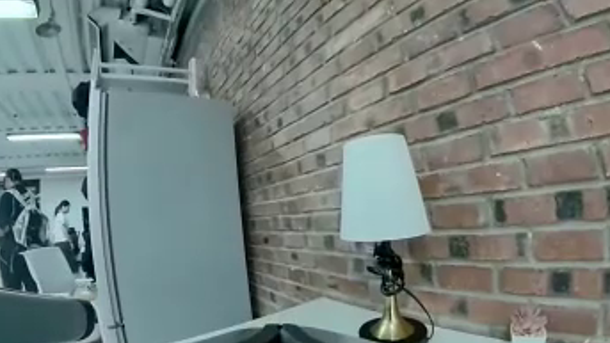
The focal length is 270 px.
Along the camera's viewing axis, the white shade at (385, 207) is 0.409 metres out.
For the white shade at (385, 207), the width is 0.128 metres.
